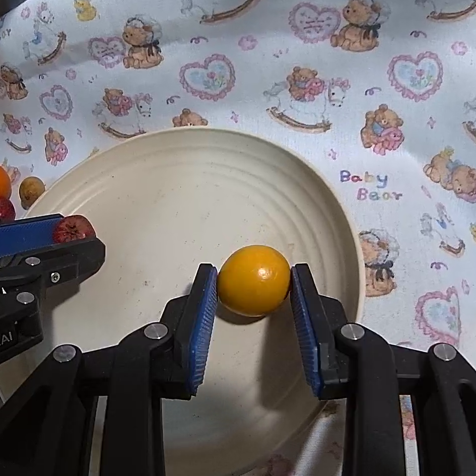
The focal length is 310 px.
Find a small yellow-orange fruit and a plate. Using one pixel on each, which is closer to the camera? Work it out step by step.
Small yellow-orange fruit: at (254, 280), depth ≈ 10.8 cm
Plate: at (173, 165), depth ≈ 19.0 cm
Compare the depths: 10.8 < 19.0
Closer to the camera: small yellow-orange fruit
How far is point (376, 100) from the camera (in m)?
0.18
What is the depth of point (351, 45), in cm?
15.8
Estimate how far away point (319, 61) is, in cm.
16.8
